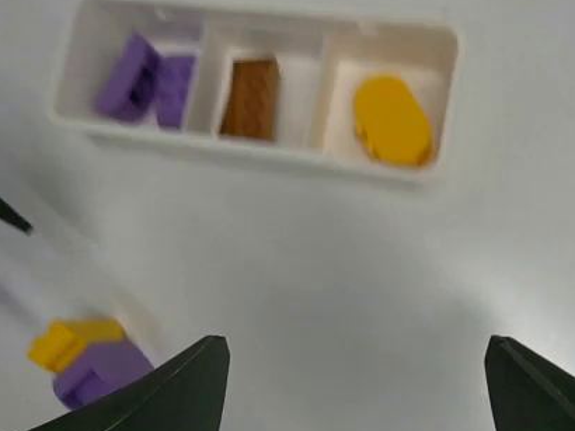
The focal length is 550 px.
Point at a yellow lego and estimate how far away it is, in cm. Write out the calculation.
Position in the image: (58, 347)
Edges: (32, 360), (108, 319)
Size in pixels = √((108 - 32)² + (360 - 319)²) = 86 px
True size ≈ 5.8 cm
Distance from the camera = focal length · true size / size in pixels = 550 · 5.8 / 86 = 37.1 cm
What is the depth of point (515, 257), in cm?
36.9
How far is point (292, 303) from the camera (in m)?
0.39
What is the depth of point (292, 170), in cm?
39.7
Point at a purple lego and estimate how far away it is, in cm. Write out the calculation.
Position in the image: (108, 365)
Edges: (55, 391), (138, 349)
Size in pixels = √((138 - 55)² + (391 - 349)²) = 93 px
True size ≈ 6.0 cm
Distance from the camera = focal length · true size / size in pixels = 550 · 6.0 / 93 = 35.5 cm
